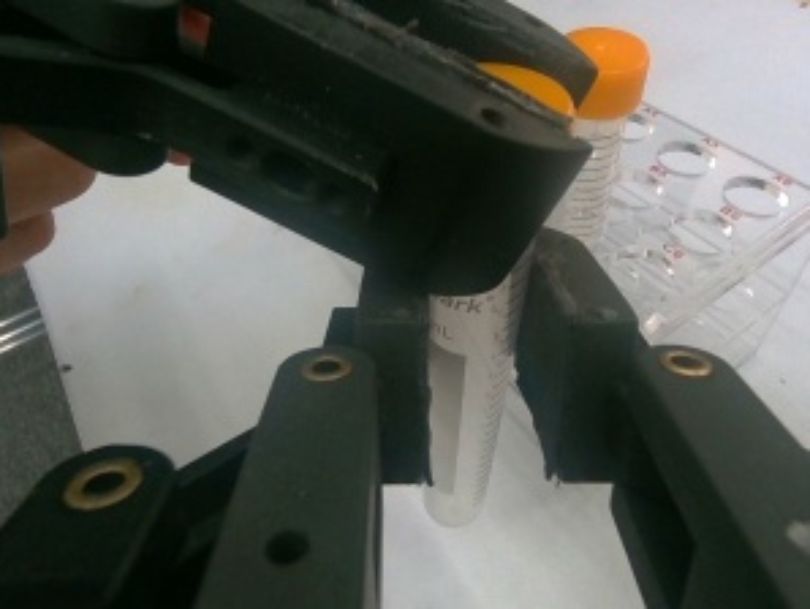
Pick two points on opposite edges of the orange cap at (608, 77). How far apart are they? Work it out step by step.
Physical span ≈ 2.0 cm
Edges: (608, 28), (608, 118)
Span in pixels = 118 - 28 = 90 px
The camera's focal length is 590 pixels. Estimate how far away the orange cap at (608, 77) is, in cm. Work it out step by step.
Distance from the camera = focal length × physical span / span in pixels = 590 × 2.0 / 90 = 13.1 cm
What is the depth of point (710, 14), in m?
0.40
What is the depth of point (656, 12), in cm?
40.8
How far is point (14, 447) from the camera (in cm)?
93.8
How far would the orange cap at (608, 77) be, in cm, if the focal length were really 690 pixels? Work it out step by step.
Distance from the camera = focal length × physical span / span in pixels = 690 × 2.0 / 90 = 15.3 cm
